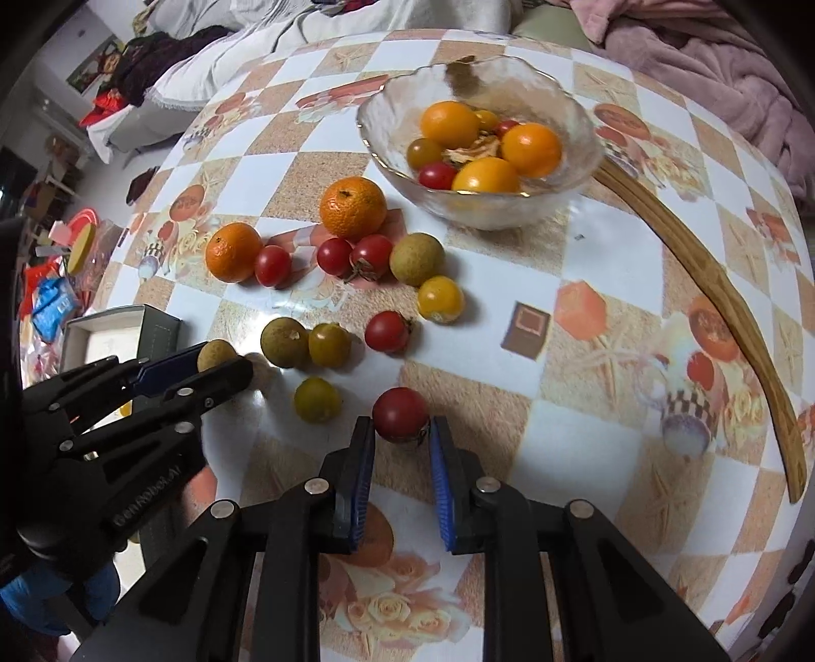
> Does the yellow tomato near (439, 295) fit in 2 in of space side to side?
yes
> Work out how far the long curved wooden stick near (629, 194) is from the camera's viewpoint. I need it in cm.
around 13.7 cm
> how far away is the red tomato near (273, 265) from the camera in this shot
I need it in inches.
around 6.4 in
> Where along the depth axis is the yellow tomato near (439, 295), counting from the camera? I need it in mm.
around 136 mm
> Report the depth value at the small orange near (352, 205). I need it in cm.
around 14.6 cm
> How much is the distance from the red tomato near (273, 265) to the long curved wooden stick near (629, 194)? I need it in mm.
around 220 mm
